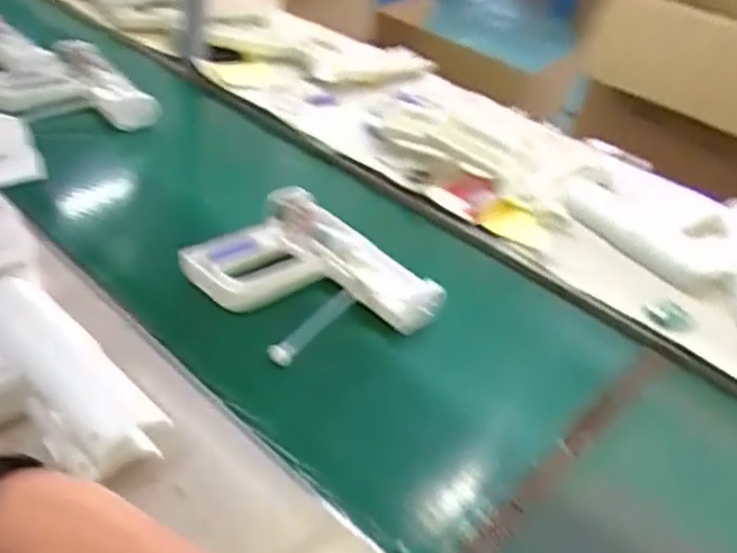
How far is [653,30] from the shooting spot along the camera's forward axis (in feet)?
4.233

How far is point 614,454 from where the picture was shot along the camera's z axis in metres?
0.613

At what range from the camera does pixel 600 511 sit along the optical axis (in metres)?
0.614

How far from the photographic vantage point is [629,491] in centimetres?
61.4

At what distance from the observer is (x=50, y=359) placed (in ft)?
1.753

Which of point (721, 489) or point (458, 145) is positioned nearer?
point (721, 489)

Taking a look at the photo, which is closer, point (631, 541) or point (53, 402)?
point (53, 402)

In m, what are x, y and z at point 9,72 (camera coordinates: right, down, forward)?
(-0.541, -0.308, 1.002)

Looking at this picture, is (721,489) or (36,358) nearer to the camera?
(36,358)

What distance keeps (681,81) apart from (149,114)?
0.983 m

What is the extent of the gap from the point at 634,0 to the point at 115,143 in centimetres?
93.9

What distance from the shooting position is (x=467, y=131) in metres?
0.957

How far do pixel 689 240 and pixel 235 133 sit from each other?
644 millimetres

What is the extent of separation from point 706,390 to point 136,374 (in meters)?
0.509

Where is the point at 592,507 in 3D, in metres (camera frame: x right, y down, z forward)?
(0.192, 0.199, 0.613)

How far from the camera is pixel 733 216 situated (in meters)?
0.932

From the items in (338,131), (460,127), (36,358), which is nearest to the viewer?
(36,358)

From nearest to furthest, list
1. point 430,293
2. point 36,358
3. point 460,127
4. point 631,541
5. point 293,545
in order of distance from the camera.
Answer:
point 293,545
point 36,358
point 631,541
point 430,293
point 460,127

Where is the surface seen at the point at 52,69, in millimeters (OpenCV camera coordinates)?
(-485, -318, 1024)

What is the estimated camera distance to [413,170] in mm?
958

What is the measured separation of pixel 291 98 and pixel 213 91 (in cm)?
14.7

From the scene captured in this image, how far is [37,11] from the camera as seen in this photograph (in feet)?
4.427

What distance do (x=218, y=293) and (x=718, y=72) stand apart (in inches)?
42.82
